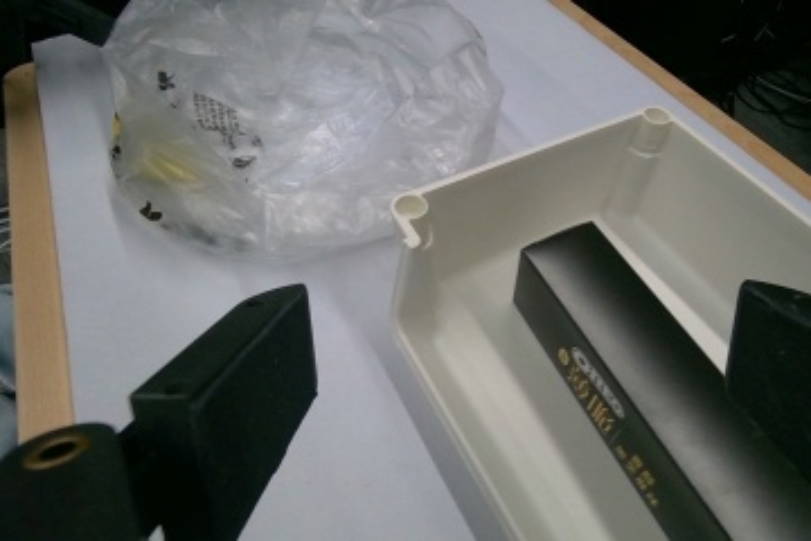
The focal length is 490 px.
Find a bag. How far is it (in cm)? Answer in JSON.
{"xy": [302, 107], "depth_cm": 41.3}
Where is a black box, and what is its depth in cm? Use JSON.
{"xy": [722, 490], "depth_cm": 20.0}
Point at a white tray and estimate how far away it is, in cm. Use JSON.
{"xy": [708, 231], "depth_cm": 31.3}
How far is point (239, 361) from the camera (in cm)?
6.9
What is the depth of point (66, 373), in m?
0.270
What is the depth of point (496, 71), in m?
0.473
